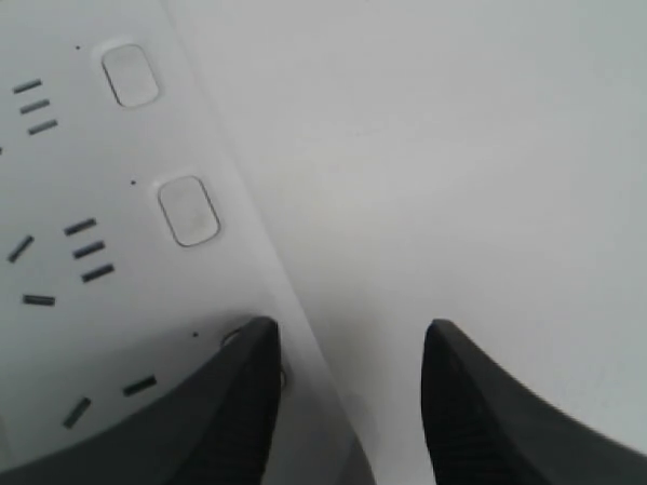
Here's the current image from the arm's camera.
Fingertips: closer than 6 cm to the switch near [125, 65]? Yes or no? No
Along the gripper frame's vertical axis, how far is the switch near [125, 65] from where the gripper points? Up: 6.7 cm
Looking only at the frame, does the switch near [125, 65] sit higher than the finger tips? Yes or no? Yes
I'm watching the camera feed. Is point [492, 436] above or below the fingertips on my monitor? Below
